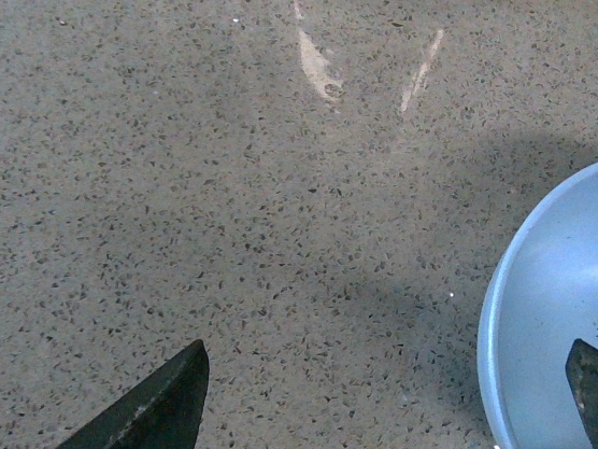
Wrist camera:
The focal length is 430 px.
The forward offset of the blue bowl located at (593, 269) from the gripper's fingertips along the gripper's axis is 0.07 metres.
In the photo, the blue bowl is found to the right of the gripper.
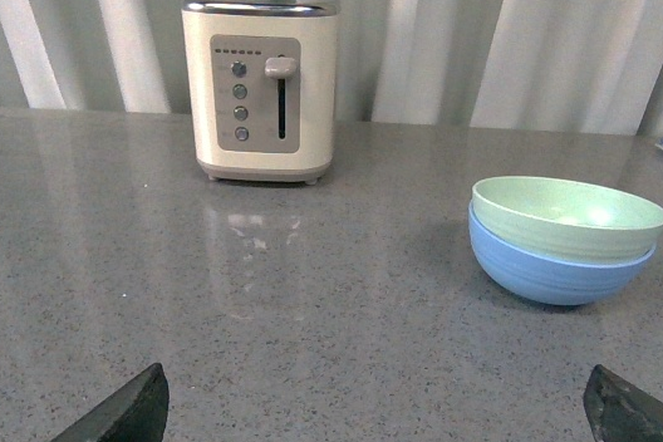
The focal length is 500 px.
The forward offset of the blue bowl located at (535, 276) from the gripper's fingertips along the gripper's axis is 0.22 metres.
In the photo, the blue bowl located at (535, 276) is found to the right of the gripper.
